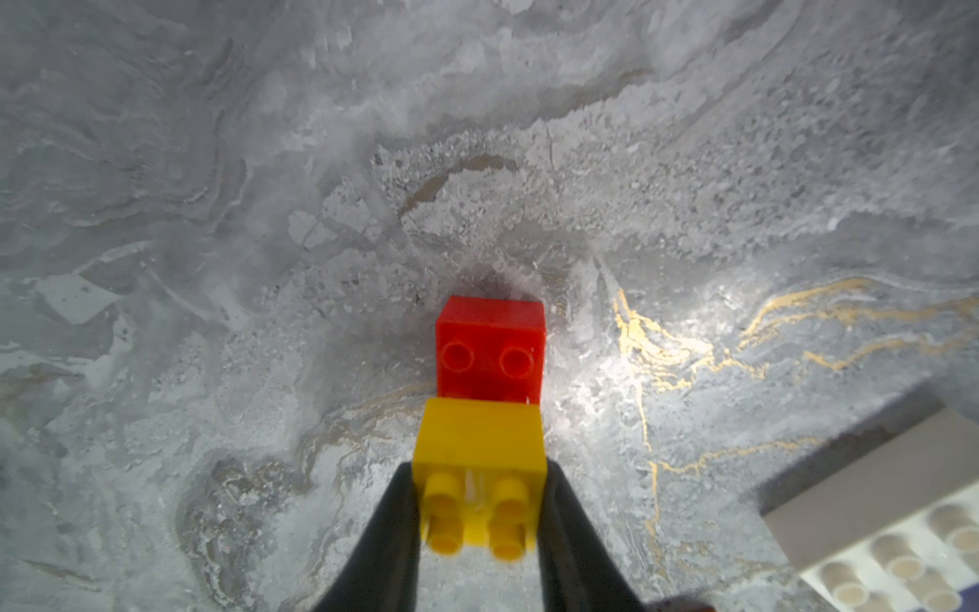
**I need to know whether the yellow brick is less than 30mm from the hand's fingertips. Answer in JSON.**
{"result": true}

